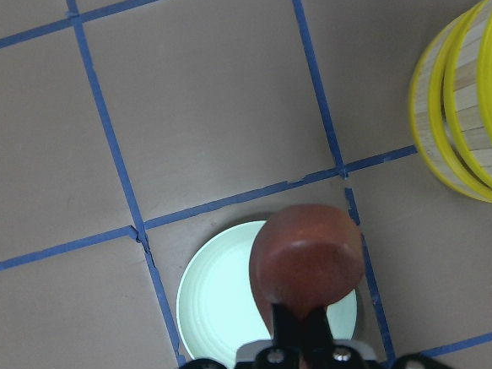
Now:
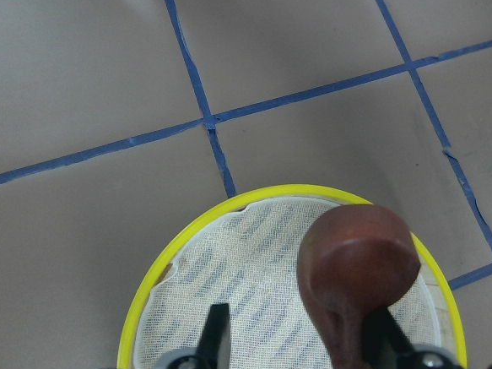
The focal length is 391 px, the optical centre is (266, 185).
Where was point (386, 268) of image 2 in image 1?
moved
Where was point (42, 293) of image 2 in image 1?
[363, 47]
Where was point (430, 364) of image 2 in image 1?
on the gripper
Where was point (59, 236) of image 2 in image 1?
[374, 1]
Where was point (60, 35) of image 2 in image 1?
out of view
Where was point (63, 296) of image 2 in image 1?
[379, 51]
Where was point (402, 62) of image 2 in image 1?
out of view
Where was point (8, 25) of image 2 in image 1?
out of view
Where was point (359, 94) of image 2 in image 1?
out of view
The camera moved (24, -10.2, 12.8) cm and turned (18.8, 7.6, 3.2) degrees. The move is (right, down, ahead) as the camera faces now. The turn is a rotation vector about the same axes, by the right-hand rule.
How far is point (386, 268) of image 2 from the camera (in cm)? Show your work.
Same point in image 1: it moved, so can't triangulate
Depth by eye ≈ 14.8 cm
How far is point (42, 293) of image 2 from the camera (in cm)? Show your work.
Same point in image 1: (363, 47)
Lens distortion: small
Without the rotation = (363, 47) rotated by (-18.8, -7.6, -3.2) degrees = (301, 179)
Disparity in x = 301 - 42 = 259 px
Pixels from centre = 301 - 266 = 35 px
Depth = (focal length × move right - pixels from centre × move ahead) / disparity = (391 × 24 - 35 × 12.8) / 259 = (9384 - 448) / 259 = 8936 / 259 = 34.5 cm
